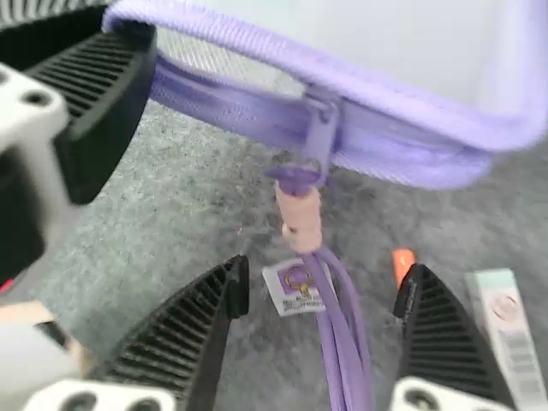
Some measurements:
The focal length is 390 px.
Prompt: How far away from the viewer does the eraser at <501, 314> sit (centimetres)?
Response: 16.4 cm, roughly.

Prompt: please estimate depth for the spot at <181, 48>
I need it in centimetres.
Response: Around 23.1 cm.

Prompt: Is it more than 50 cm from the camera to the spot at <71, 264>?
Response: no

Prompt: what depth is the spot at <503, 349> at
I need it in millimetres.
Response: Roughly 161 mm.

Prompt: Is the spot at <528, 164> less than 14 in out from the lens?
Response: yes

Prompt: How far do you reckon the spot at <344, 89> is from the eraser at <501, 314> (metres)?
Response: Roughly 0.127 m in a straight line.

